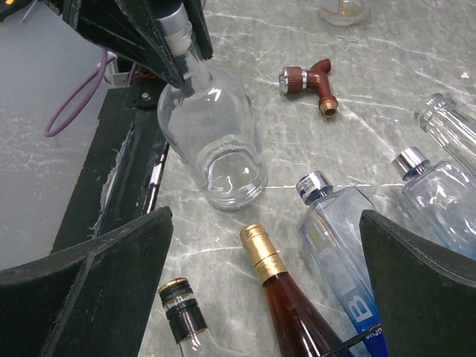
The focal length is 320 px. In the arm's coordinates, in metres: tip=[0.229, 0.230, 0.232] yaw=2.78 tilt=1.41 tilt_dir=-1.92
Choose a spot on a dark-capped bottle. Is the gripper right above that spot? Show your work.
Dark-capped bottle: pixel (188, 319)
Going straight down, the gripper lands at: (289, 294)
Error right in the picture ~ -0.088 m
Error up in the picture ~ -0.024 m
Picture right, in the arm's axes = (cos(yaw), sin(yaw)) = (cos(2.78), sin(2.78)) = (-0.935, 0.354)
Picture up, in the arm's axes = (-sin(yaw), cos(yaw)) = (-0.354, -0.935)
Move = error right * picture right + error up * picture up = -0.088 * (-0.935, 0.354) + (-0.024) * (-0.354, -0.935) = (0.091, -0.009) m
Target = tip + move = (0.229, 0.230) + (0.091, -0.009) = (0.320, 0.221) m
Length of the move = sqrt(0.091**2 + (-0.009)**2) = 0.091 m
Lined up (within 0.02 m)? 0.091 >= 0.02, so no
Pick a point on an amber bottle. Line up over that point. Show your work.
Amber bottle: pixel (306, 336)
Going straight down, the gripper lands at: (289, 294)
Error right in the picture ~ 0.014 m
Error up in the picture ~ -0.036 m
Picture right, in the arm's axes = (cos(yaw), sin(yaw)) = (cos(2.78), sin(2.78)) = (-0.935, 0.354)
Picture up, in the arm's axes = (-sin(yaw), cos(yaw)) = (-0.354, -0.935)
Move = error right * picture right + error up * picture up = 0.014 * (-0.935, 0.354) + (-0.036) * (-0.354, -0.935) = (0.000, 0.039) m
Target = tip + move = (0.229, 0.230) + (0.000, 0.039) = (0.229, 0.269) m
Length of the move = sqrt(0.000**2 + 0.039**2) = 0.039 m
Lined up already (within 0.02 m)? 0.039 >= 0.02, so no
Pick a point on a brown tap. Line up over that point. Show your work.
Brown tap: pixel (297, 78)
Going straight down, the gripper lands at: (289, 294)
Error right in the picture ~ 0.016 m
Error up in the picture ~ 0.299 m
Picture right, in the arm's axes = (cos(yaw), sin(yaw)) = (cos(2.78), sin(2.78)) = (-0.935, 0.354)
Picture up, in the arm's axes = (-sin(yaw), cos(yaw)) = (-0.354, -0.935)
Move = error right * picture right + error up * picture up = 0.016 * (-0.935, 0.354) + 0.299 * (-0.354, -0.935) = (-0.121, -0.274) m
Target = tip + move = (0.229, 0.230) + (-0.121, -0.274) = (0.108, -0.044) m
Length of the move = sqrt((-0.121)**2 + (-0.274)**2) = 0.300 m
Lined up already (within 0.02 m)? 0.300 >= 0.02, so no
